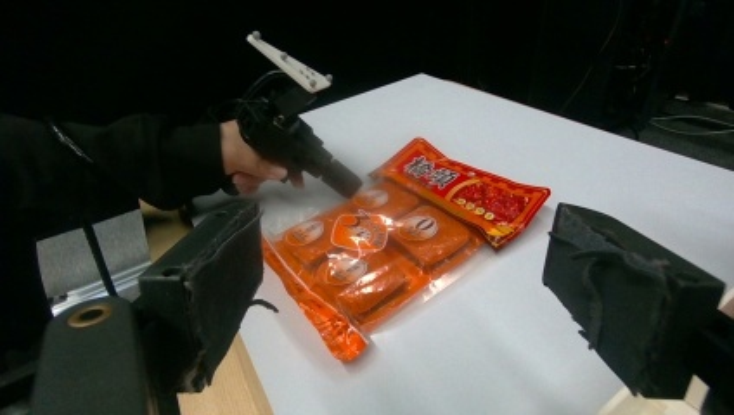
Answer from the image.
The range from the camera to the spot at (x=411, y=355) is 26.7 cm.
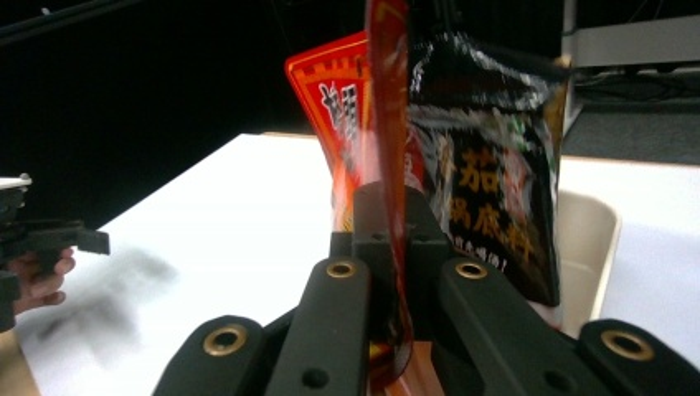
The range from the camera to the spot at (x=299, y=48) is 158.7 cm.
